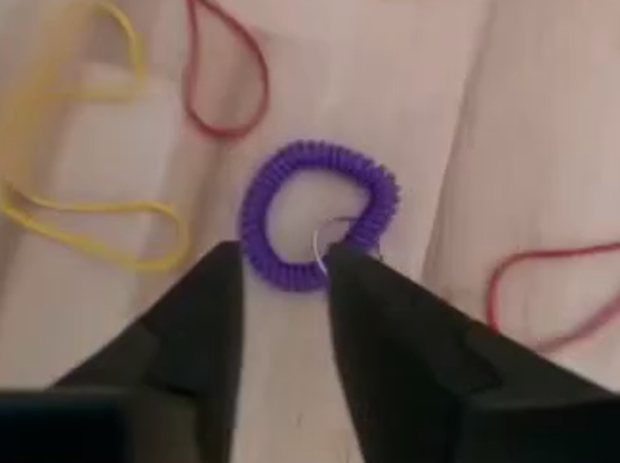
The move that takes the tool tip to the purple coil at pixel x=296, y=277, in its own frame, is 1.1 cm right, 5.0 cm down and 8.6 cm forward.
